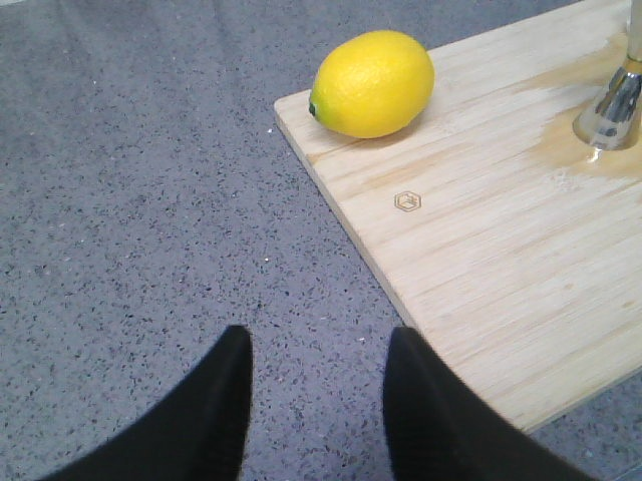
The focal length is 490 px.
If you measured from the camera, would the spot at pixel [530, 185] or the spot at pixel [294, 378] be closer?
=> The spot at pixel [294, 378].
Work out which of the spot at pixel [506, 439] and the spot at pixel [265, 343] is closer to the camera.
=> The spot at pixel [506, 439].
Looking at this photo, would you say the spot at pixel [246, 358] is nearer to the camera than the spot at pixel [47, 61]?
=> Yes.
